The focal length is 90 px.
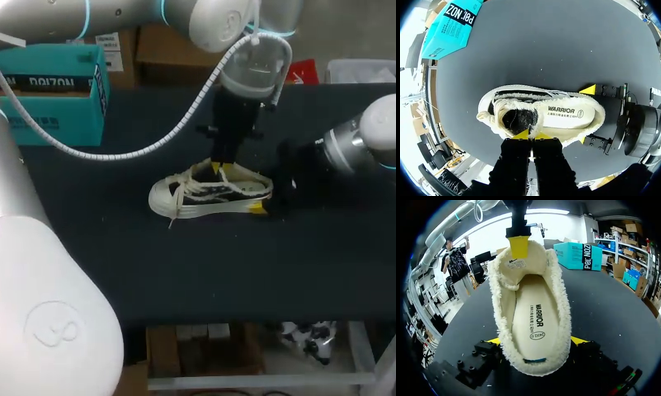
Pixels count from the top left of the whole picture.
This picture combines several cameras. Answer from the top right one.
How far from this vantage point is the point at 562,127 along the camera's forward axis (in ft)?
0.56

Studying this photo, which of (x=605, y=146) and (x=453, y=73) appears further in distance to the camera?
(x=453, y=73)

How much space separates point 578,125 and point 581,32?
0.20 meters

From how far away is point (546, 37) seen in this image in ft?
0.58

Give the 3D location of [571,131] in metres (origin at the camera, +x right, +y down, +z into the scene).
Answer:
(0.076, 0.064, 0.156)

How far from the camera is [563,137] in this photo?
14.7 cm

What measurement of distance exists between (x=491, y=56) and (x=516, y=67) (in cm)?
8.5

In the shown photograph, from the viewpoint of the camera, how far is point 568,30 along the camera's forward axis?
16.0cm

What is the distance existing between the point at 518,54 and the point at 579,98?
0.16 m

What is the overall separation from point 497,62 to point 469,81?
122mm

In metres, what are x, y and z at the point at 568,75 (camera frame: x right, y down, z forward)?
(0.077, -0.045, 0.177)

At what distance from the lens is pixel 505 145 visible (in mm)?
78

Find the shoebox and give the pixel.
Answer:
(451, 22)

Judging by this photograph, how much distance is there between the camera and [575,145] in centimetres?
19.2

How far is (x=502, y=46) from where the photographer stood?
0.20 meters

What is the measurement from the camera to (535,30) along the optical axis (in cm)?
17.9

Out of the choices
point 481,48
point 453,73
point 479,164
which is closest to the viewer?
point 481,48

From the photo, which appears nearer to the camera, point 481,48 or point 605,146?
point 605,146
